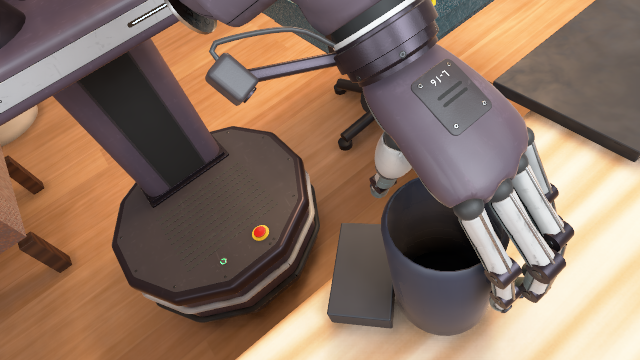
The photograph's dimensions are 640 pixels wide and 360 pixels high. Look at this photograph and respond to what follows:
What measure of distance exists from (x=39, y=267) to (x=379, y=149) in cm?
170.7

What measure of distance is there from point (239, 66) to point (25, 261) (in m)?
1.76

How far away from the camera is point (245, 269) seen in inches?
40.99

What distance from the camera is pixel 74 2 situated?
641 millimetres

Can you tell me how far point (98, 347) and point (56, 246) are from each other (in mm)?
511

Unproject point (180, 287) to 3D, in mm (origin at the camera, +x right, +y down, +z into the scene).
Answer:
(-359, 276, 1050)

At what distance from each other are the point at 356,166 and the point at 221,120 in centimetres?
68.7

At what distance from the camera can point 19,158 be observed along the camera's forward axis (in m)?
1.97

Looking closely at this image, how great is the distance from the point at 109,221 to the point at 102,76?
0.83 metres

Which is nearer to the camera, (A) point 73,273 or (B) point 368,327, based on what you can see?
(B) point 368,327

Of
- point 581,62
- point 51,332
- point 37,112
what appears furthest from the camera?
point 37,112

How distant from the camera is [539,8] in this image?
179.1 cm

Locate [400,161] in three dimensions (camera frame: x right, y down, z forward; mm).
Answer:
(51, -12, 256)

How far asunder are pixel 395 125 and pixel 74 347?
1459mm

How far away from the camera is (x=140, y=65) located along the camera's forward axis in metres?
0.98

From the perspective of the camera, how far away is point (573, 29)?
0.55m

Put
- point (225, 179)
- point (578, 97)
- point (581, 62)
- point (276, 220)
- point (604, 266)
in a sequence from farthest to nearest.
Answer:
point (225, 179), point (276, 220), point (581, 62), point (578, 97), point (604, 266)

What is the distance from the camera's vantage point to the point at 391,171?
10.58 inches

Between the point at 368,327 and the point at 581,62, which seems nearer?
the point at 368,327

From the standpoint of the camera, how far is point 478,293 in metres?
0.30

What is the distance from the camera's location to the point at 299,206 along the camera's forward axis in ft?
3.69

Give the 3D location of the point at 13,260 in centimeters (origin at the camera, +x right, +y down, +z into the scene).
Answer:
(-118.6, 31.2, 158.0)

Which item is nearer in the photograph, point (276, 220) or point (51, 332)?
point (276, 220)
